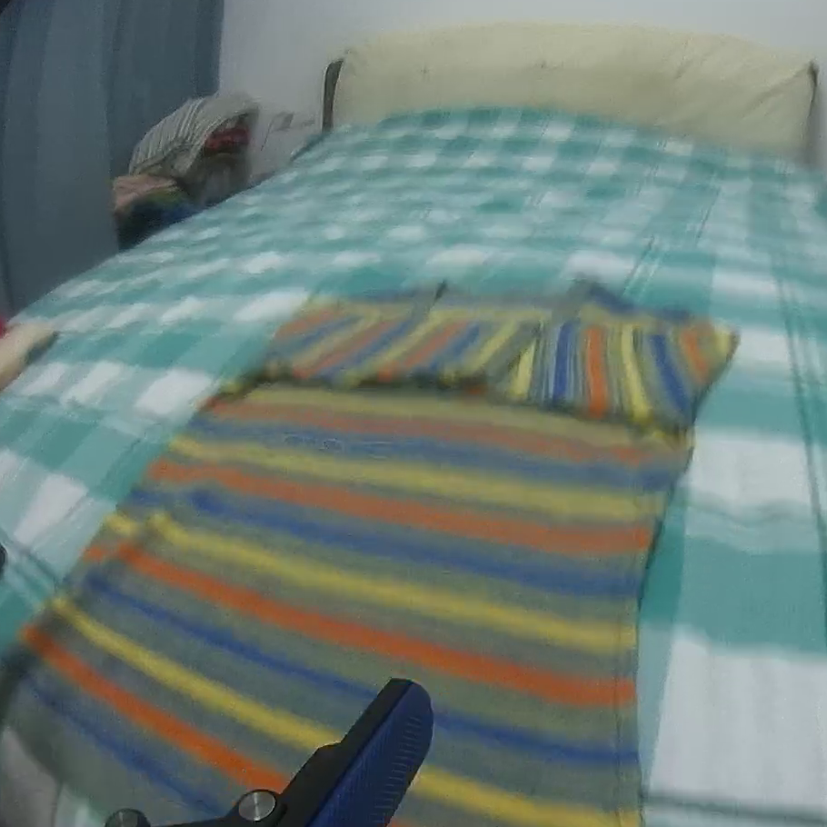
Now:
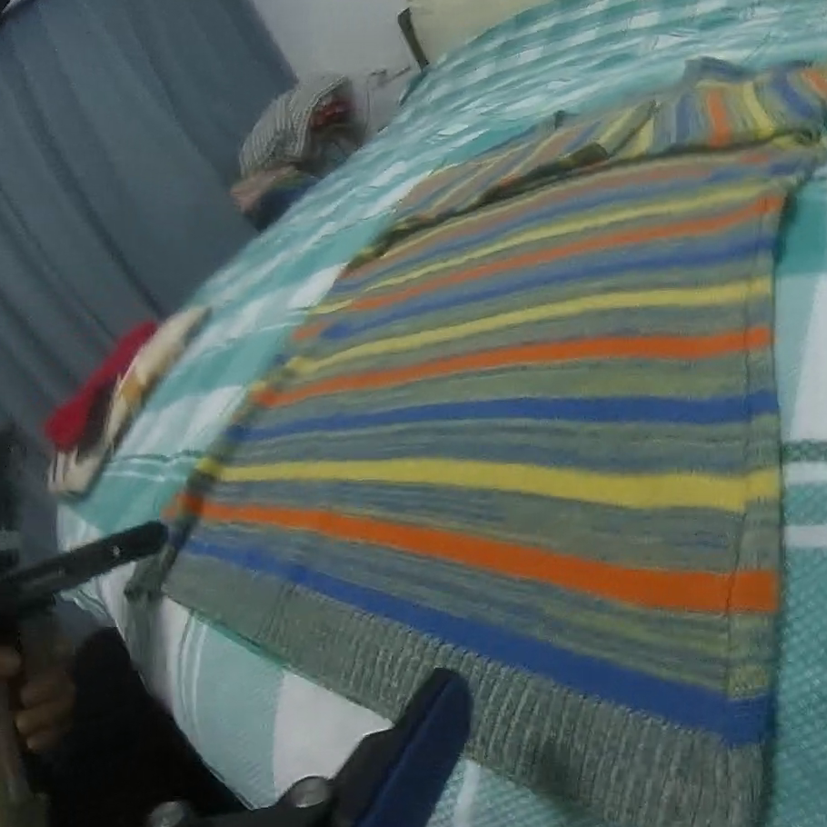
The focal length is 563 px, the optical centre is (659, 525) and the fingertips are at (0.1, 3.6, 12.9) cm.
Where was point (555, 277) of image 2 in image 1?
[437, 554]
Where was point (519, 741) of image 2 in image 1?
out of view
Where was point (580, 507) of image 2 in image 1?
[486, 820]
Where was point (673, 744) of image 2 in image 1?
out of view
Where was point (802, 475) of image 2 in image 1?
[656, 818]
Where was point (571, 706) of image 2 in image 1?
out of view
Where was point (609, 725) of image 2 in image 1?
out of view
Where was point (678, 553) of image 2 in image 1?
out of view
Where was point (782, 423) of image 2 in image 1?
[642, 776]
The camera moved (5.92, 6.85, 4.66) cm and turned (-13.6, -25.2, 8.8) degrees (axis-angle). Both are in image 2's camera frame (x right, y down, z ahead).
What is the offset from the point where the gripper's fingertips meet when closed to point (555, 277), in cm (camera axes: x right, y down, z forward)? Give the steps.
Match in image 1: (437, 554)
Lens distortion: too large to triangulate
Depth ≈ 23.6 cm
Right of the camera ≈ -4.8 cm
Down from the camera ≈ -11.3 cm
Offset = (right, down, depth) − fingertips = (-4.8, -11.3, 23.6) − (0.1, 3.6, 12.9) = (-4.9, -14.9, 10.7) cm
If I closed now, would that point be between the fingertips? no
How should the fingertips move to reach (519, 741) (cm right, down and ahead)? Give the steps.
Match in image 1: out of view, so can't triangulate
Depth ≈ 12.7 cm
Right of the camera ≈ -3.4 cm
Down from the camera ≈ 5.3 cm
Offset = (right, down, depth) − fingertips = (-3.4, 5.3, 12.7) − (0.1, 3.6, 12.9) = (-3.5, 1.7, -0.2) cm
If I closed now, would that point be between the fingertips? maybe
